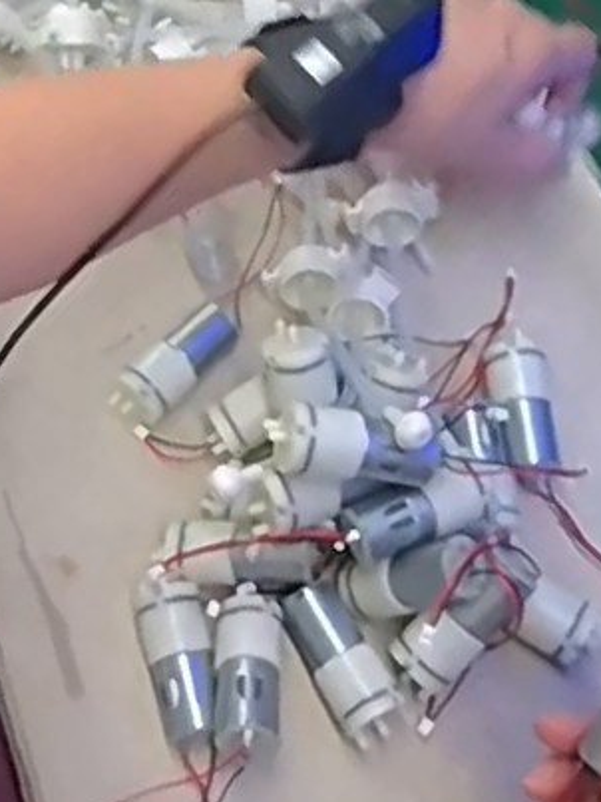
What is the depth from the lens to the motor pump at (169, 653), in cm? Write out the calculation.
Edges: (146, 575), (196, 747)
Actual size across the line of sight: about 7.1 cm
Size in pixels = sqrt((196 - 146)^2 + (747 - 575)^2) = 179 px
Focal length: about 1150 px
Depth = focal length * actual size / size in pixels = 1150 * 7.1 / 179 = 45.6 cm
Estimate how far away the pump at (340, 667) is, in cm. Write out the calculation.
Edges: (301, 586), (384, 738)
Actual size across the line of sight: about 6.9 cm
Size in pixels = sqrt((384 - 301)^2 + (738 - 586)^2) = 173 px
Depth = focal length * actual size / size in pixels = 1150 * 6.9 / 173 = 45.9 cm
